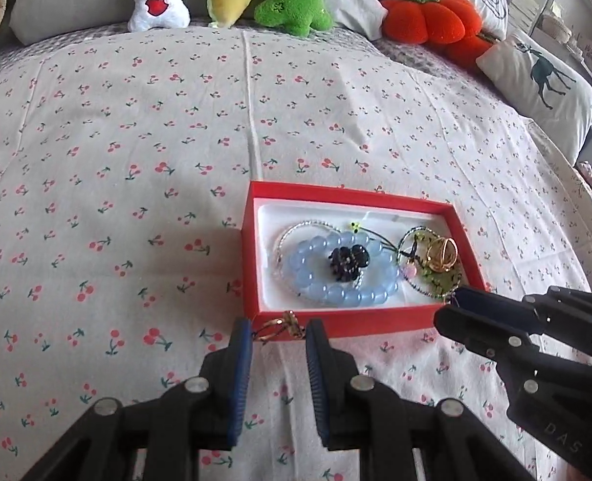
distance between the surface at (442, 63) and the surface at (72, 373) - 917 millimetres
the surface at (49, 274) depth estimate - 169 millimetres
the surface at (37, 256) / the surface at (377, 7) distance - 858 millimetres
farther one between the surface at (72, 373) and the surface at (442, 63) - The surface at (442, 63)
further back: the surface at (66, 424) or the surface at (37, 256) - The surface at (37, 256)
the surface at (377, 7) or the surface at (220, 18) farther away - The surface at (377, 7)
